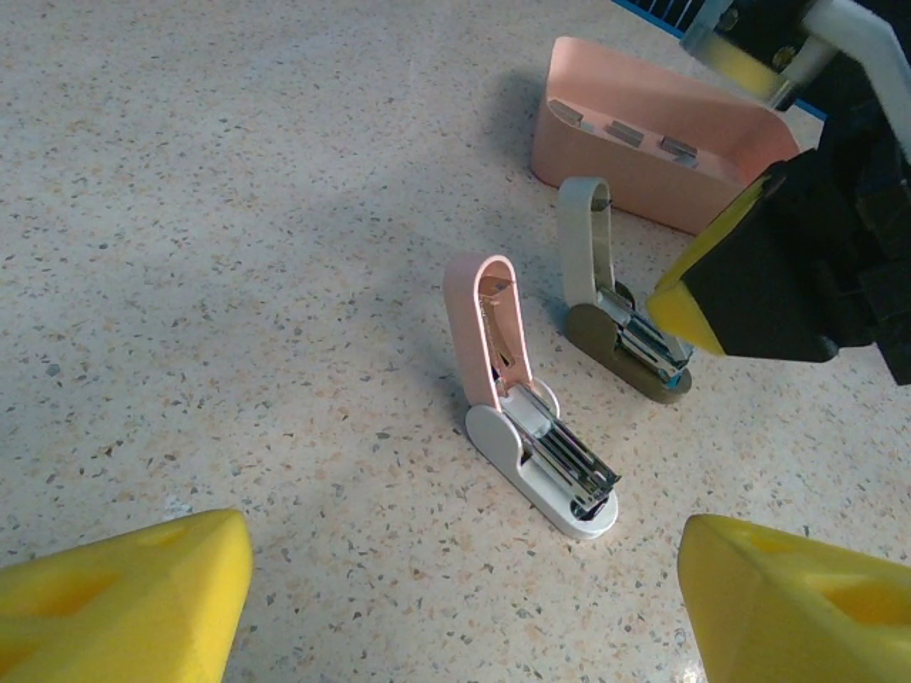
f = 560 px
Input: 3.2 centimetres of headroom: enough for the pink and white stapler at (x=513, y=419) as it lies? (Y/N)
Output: N
